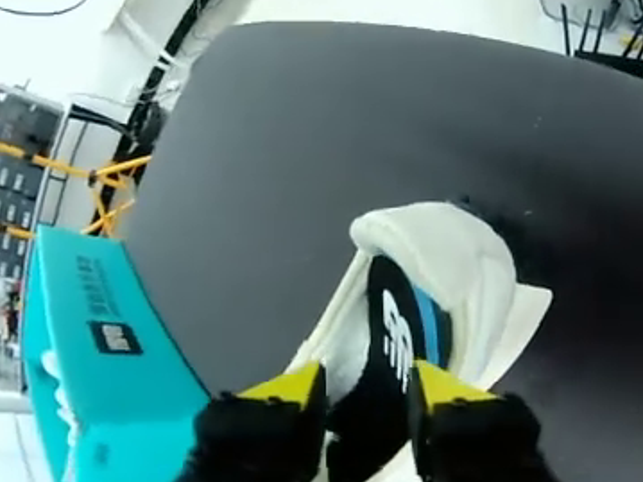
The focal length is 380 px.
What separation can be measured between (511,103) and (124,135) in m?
3.202

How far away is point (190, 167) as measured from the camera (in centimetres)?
47.2

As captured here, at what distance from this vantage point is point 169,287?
17.79 inches

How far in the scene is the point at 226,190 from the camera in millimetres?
405

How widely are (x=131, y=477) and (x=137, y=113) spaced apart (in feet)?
10.080

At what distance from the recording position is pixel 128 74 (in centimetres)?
253.6

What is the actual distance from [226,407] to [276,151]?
0.306 meters

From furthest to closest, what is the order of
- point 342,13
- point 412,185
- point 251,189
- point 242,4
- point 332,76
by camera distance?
1. point 242,4
2. point 342,13
3. point 251,189
4. point 332,76
5. point 412,185

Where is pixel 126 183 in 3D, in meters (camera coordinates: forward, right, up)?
(2.470, -1.433, 0.401)

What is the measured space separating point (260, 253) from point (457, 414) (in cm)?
28.6

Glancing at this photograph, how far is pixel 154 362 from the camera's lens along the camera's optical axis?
371 mm

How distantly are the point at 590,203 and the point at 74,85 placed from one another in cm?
314.8

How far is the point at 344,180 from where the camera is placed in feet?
0.985

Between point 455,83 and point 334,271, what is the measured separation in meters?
0.171

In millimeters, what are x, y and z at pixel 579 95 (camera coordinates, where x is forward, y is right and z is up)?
(189, 165, 94)

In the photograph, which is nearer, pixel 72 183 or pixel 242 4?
pixel 242 4

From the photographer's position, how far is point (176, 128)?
53.5 centimetres

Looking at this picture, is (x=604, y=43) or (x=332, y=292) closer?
(x=332, y=292)

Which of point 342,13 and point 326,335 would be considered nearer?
point 326,335

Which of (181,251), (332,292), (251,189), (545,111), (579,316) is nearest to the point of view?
(579,316)

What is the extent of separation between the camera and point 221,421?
81 mm

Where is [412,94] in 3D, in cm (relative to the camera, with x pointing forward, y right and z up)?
(27.4, 7.0, 11.5)

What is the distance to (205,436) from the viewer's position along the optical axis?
7.8 cm
